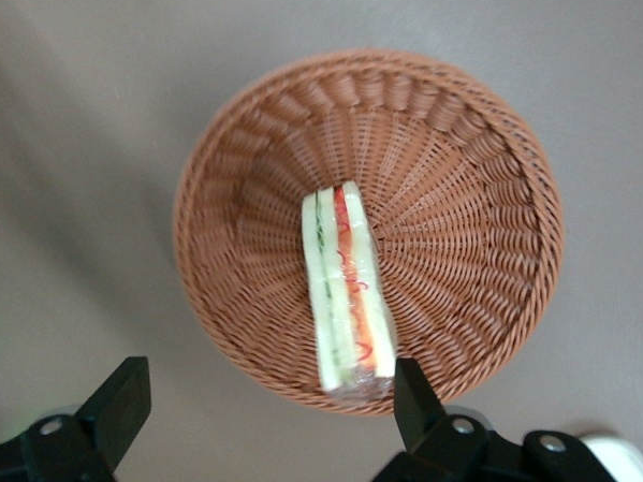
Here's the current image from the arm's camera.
aim check on the basket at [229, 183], tolerance 3 cm
[1] Yes [2] No
Answer: 2
Approach-axis distance from fingertips to the basket, please.
[1] 19.9 cm [2] 30.5 cm [3] 71.7 cm [4] 46.8 cm
Answer: 1
